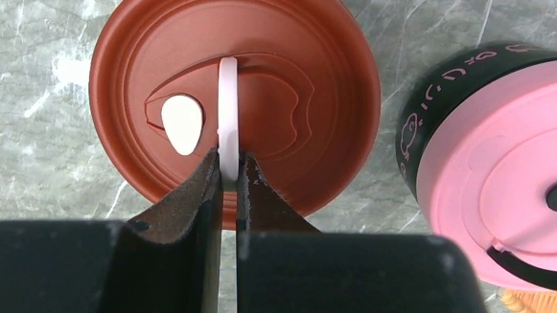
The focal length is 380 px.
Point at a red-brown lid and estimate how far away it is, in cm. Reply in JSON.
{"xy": [248, 8], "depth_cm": 12.9}
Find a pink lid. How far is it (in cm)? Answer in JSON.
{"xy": [487, 168], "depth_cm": 17.1}
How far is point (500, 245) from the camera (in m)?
0.19
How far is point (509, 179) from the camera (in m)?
0.17
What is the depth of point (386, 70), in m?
0.23
